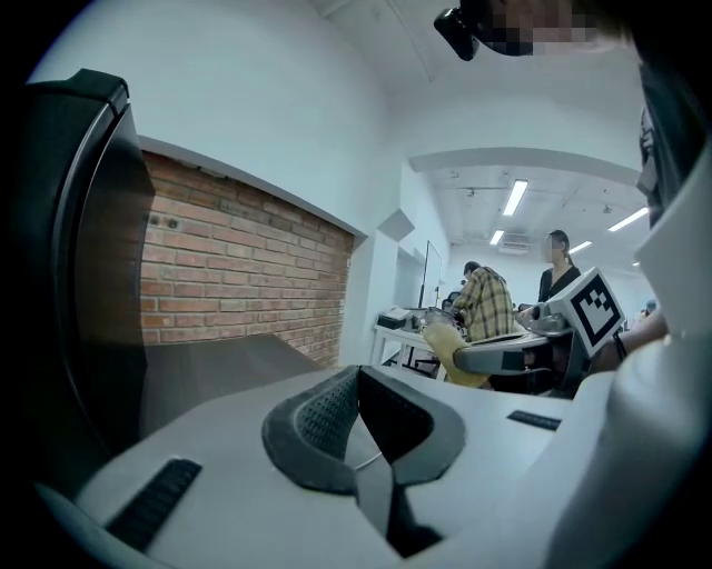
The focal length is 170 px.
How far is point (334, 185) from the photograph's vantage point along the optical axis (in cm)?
84.7

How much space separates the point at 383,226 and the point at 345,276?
462 mm

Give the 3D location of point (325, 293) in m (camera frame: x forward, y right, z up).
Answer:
(1.087, -0.209, -0.073)

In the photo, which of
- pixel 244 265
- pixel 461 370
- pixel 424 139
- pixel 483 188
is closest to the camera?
pixel 461 370

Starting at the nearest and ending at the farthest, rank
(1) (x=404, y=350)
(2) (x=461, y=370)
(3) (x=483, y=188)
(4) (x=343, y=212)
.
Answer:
(2) (x=461, y=370) < (4) (x=343, y=212) < (1) (x=404, y=350) < (3) (x=483, y=188)

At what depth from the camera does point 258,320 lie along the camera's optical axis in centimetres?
73.1

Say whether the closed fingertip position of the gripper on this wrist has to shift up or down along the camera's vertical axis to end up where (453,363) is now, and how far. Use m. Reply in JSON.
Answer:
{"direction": "down", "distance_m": 0.043}

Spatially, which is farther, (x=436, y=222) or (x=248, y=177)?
(x=436, y=222)

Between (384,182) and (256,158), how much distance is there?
35.96 inches

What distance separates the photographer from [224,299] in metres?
0.593

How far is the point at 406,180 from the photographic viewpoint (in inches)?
45.32

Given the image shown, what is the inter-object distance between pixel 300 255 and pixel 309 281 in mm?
169

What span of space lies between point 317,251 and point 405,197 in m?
0.765

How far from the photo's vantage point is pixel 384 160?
1.156 metres

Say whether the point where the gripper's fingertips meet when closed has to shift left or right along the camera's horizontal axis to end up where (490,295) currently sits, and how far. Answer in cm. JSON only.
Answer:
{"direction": "right", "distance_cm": 87.5}

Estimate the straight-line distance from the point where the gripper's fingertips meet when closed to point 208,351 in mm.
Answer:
681

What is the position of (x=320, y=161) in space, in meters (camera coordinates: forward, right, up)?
(0.746, -0.187, 0.628)

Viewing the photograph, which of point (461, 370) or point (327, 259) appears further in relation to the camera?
point (327, 259)

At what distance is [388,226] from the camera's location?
3.949 ft

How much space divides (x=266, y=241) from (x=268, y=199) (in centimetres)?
20.5

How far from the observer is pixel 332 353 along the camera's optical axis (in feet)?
3.940

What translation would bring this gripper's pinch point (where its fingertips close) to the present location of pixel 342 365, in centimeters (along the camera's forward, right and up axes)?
(114.4, -12.8, -60.4)

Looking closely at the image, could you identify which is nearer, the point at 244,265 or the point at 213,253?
the point at 213,253

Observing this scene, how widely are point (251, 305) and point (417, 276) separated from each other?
7.437 feet

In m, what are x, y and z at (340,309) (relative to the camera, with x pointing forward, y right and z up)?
(1.240, -0.121, -0.200)

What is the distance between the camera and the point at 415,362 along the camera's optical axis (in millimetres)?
2116

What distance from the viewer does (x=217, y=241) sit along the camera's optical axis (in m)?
0.548
